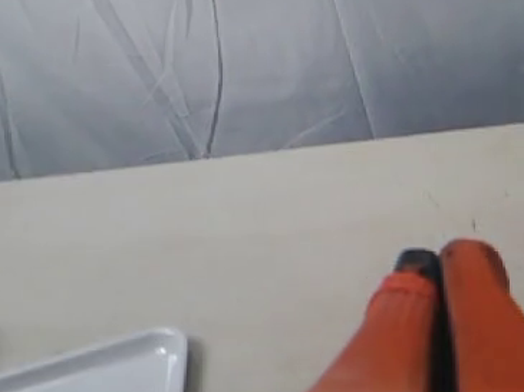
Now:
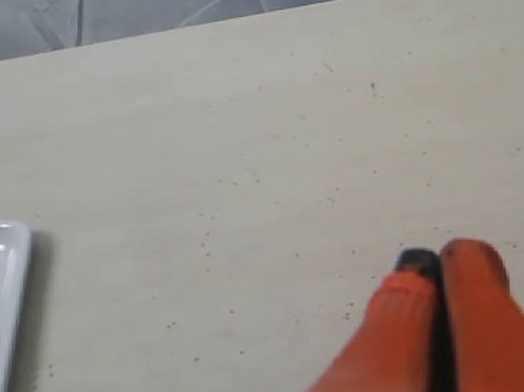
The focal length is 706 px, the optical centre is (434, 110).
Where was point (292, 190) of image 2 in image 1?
hidden
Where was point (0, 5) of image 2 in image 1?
[149, 111]
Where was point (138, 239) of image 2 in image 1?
[275, 355]
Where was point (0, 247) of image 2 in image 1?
[162, 351]
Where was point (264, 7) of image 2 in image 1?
[374, 134]
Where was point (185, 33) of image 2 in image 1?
[308, 155]
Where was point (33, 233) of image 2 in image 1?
[189, 339]
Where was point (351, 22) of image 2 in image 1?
[454, 158]
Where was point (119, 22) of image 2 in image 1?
[246, 132]
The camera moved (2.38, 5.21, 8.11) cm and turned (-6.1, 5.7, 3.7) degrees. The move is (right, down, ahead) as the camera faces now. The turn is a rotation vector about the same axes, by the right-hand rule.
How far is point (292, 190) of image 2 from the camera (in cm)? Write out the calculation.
In image 1: hidden, so can't triangulate
Depth by eye ≈ 44.2 cm
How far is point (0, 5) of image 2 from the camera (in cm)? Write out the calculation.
In image 1: (149, 111)
Lens distortion: too large to triangulate
Depth by eye ≈ 82.4 cm
